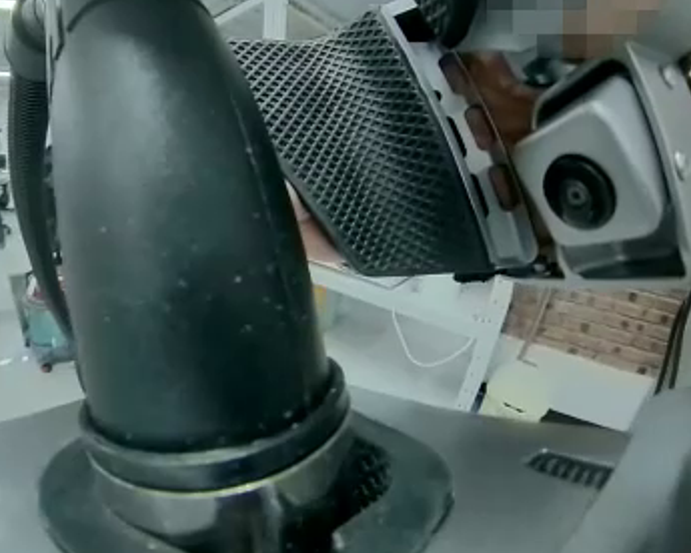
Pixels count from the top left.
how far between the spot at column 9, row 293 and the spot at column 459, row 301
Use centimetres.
approximately 280.3 centimetres
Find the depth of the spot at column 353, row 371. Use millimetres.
approximately 1369 millimetres
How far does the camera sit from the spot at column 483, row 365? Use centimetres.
approximately 95.5 centimetres
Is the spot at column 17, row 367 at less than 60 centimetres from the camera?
no
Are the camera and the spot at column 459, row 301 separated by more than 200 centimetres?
no
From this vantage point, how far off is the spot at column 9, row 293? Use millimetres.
approximately 1347 millimetres
